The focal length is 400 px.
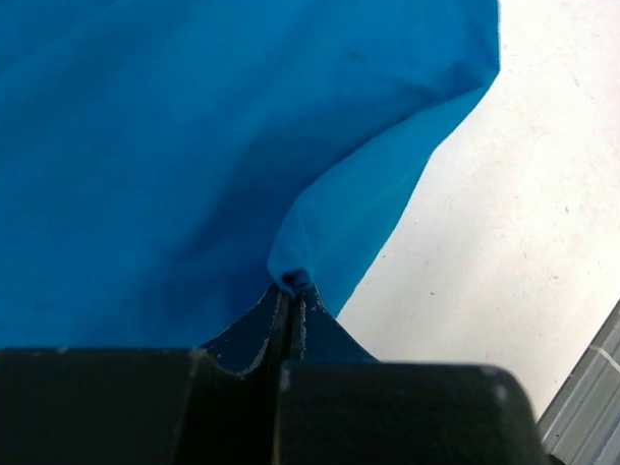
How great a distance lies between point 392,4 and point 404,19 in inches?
0.51

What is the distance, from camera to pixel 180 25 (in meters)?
0.229

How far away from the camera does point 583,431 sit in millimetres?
356

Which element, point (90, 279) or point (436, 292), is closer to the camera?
point (90, 279)

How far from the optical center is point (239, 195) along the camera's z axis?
0.808 feet

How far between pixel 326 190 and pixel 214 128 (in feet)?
0.251

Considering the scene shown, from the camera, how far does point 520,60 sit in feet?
1.021

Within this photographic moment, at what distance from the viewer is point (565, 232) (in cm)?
33.8

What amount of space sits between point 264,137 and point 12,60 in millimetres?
135

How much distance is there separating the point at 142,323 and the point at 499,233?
0.877 feet

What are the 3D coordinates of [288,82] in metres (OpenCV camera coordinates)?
(-0.013, -0.094, 0.250)

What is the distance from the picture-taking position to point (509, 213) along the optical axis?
1.040ft

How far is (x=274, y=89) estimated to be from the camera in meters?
0.247

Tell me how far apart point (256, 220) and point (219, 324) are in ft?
0.221

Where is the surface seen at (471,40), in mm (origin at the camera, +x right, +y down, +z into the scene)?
(119, -142, 292)

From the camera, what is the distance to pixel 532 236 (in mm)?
326

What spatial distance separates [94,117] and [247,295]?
0.133 m

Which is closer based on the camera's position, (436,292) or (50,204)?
(50,204)

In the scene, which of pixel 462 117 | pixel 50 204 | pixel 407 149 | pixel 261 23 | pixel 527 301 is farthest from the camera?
pixel 527 301

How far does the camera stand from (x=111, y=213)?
0.730ft

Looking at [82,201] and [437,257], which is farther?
[437,257]

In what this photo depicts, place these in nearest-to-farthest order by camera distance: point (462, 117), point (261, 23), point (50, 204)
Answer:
point (50, 204)
point (261, 23)
point (462, 117)

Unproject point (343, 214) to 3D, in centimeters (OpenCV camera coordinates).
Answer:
(2.1, -1.1, 24.4)
